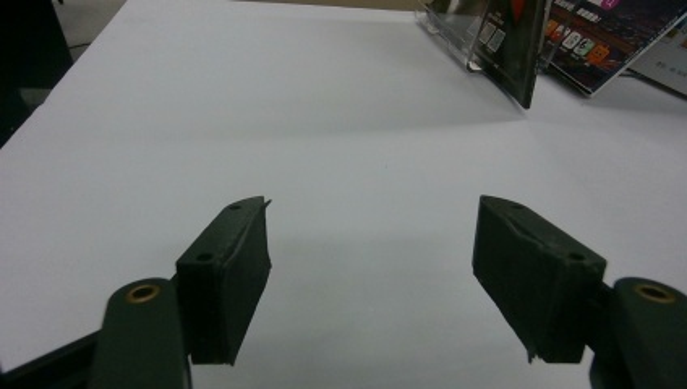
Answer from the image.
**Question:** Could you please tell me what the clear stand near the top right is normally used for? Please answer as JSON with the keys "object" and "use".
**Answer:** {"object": "clear stand", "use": "holding printed items upright for display"}

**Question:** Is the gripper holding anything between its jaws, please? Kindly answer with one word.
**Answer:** No

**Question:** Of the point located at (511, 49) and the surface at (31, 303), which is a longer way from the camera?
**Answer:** the point located at (511, 49)

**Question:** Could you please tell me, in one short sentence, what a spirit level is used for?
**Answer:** A spirit level is used to check whether a surface is perfectly horizontal or vertical.

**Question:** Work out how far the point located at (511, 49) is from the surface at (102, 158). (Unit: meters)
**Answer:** 0.288 m

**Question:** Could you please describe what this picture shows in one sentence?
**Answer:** The two dark jaws of an open gripper are held over a mostly bare white surface, with some printed items, one of them in a clear stand, near the top right.

